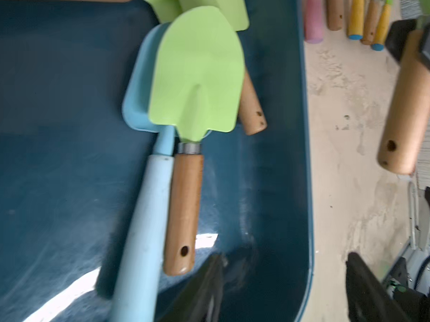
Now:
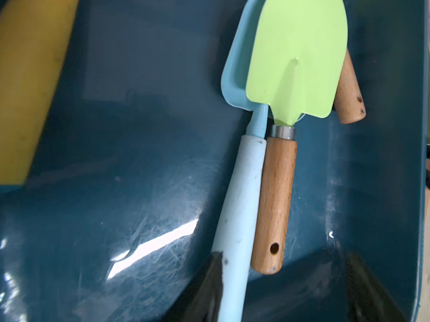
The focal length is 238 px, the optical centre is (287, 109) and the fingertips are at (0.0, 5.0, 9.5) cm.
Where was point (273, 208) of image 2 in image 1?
[181, 216]
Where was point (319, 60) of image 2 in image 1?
[220, 83]
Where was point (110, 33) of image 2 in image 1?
out of view
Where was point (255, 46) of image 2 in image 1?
[155, 75]
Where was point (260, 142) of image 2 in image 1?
[165, 159]
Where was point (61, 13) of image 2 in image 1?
out of view
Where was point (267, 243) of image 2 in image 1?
[176, 248]
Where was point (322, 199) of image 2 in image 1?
[236, 202]
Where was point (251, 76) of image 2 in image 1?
[153, 102]
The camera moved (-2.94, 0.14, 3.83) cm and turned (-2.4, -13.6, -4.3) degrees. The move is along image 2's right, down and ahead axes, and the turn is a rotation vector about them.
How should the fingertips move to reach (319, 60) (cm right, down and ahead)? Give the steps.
Same point in image 1: (220, 83)
Lens distortion: small
With the camera's turn undone = (220, 83) rotated by (2.4, 13.6, 4.3) degrees = (280, 71)
Shift in x = 280 - 319 = -39 px
Pixels from centre = 280 - 287 = -7 px
Depth = (focal length × move right - pixels from centre × move ahead) / shift = (238 × (-2.94) - (-7) × 3.83) / (-39) = (-699.72 - (-26.81)) / (-39) = -672.91 / (-39) = 17.3 cm
Right of the camera ≈ 2.3 cm
Down from the camera ≈ -3.4 cm
From the fingertips = (right, down, depth) - fingertips = (2.3, -3.4, 17.3) - (0.0, 5.0, 9.5) = (2.3, -8.4, 7.8) cm
Would the fingertips close on that exact spot? no
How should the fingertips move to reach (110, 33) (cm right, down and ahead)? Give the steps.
Same point in image 1: out of view, so can't triangulate
Depth ≈ 12.4 cm
Right of the camera ≈ -9.2 cm
Down from the camera ≈ -3.7 cm
From the fingertips = (right, down, depth) - fingertips = (-9.2, -3.7, 12.4) - (0.0, 5.0, 9.5) = (-9.2, -8.7, 2.9) cm
Would the fingertips close on that exact spot? no
